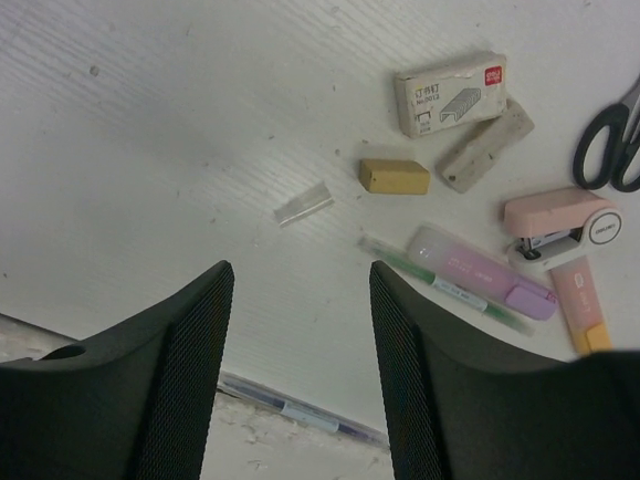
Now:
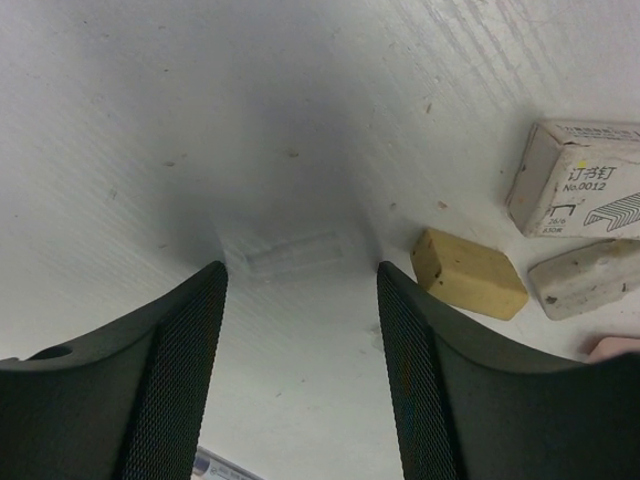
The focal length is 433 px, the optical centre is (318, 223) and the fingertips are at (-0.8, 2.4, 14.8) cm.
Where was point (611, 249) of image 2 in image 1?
[472, 135]
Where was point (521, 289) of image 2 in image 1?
[424, 171]
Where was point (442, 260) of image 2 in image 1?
[372, 168]
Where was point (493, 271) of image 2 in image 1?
[405, 167]
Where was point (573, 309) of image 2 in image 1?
[468, 180]
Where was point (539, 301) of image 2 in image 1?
[446, 181]
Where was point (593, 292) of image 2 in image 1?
[474, 165]
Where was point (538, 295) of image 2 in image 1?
[443, 177]
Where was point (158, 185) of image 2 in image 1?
[204, 180]
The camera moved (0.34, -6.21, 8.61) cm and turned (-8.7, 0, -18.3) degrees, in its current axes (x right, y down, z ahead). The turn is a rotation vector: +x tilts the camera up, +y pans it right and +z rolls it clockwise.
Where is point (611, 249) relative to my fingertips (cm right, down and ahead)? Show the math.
Match in image 1: (472, 135)
Lens distortion: small
Corrected for the turn = (472, 135) rotated by (8.7, 0, 18.3) degrees = (508, 121)
Disparity in y = 121 - 249 = -128 px
Pixels from centre = 121 - 223 = -102 px
Depth = (focal length * move down - pixels from centre * move ahead) / disparity = (433 * (-6.21) - (-102) * 8.61) / (-128) = (-2688.93 - (-878.22)) / (-128) = -1810.71 / (-128) = 14.1 cm
Right of the camera ~ 9.7 cm
Down from the camera ~ 0.9 cm
From the fingertips = (right, down, depth) - fingertips = (9.7, 0.9, 14.1) - (-0.8, 2.4, 14.8) = (10.5, -1.5, -0.7) cm
If I closed now, would that point be between the fingertips? no
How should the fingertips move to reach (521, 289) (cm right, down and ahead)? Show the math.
Match in image 1: (424, 171)
Lens distortion: small
Corrected for the turn = (424, 171) rotated by (8.7, 0, 18.3) degrees = (448, 141)
Disparity in y = 141 - 289 = -148 px
Pixels from centre = 141 - 223 = -82 px
Depth = (focal length * move down - pixels from centre * move ahead) / disparity = (433 * (-6.21) - (-82) * 8.61) / (-148) = (-2688.93 - (-706.02)) / (-148) = -1982.91 / (-148) = 13.4 cm
Right of the camera = (x - centre x) * depth / focal length = (521 - 318) * 13.4 / 433 = 6.3 cm
Down from the camera = (y - centre y) * depth / focal length = (289 - 223) * 13.4 / 433 = 2.0 cm
From the fingertips = (right, down, depth) - fingertips = (6.3, 2.0, 13.4) - (-0.8, 2.4, 14.8) = (7.1, -0.4, -1.4) cm
If I closed now, would that point be between the fingertips? no
